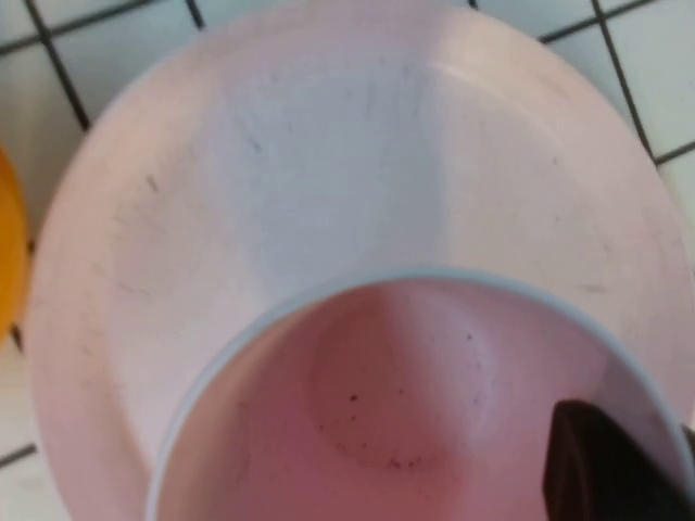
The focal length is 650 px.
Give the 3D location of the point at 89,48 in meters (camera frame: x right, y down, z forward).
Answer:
(-0.067, -0.059, 0.177)

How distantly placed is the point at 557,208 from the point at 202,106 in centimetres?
10.9

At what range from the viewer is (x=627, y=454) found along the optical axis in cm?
9.5

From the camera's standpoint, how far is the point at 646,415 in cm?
10.5

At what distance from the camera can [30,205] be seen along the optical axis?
17.7 centimetres

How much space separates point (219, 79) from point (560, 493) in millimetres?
133

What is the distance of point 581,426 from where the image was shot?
102mm

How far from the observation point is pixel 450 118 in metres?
0.19

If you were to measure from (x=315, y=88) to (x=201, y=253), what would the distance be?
5.6 cm

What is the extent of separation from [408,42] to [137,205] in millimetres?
88

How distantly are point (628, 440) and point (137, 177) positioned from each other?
0.442ft

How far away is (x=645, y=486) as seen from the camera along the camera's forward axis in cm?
8.8

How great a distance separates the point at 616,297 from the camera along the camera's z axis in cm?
20.2

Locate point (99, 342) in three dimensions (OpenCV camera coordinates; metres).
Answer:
(-0.064, 0.020, 0.176)

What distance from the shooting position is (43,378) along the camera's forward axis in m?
0.17

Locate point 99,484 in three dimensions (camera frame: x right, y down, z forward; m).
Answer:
(-0.063, 0.057, 0.173)

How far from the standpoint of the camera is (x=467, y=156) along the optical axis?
0.637ft
